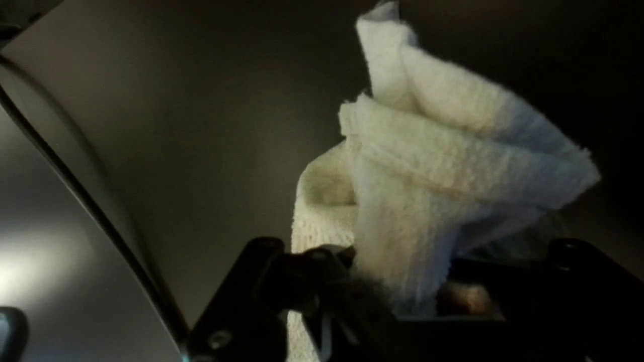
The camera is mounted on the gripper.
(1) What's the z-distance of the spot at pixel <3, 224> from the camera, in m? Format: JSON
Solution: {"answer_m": 0.392}
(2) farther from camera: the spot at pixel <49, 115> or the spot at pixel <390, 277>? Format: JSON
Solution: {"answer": "spot at pixel <49, 115>"}
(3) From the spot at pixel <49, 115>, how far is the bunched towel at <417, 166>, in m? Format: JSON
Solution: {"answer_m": 0.313}
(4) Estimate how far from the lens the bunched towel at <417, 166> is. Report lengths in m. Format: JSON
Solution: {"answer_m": 0.114}
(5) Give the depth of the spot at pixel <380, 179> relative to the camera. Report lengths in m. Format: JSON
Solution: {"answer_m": 0.122}
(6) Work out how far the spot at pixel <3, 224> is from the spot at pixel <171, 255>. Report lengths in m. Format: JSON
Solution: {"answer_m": 0.240}
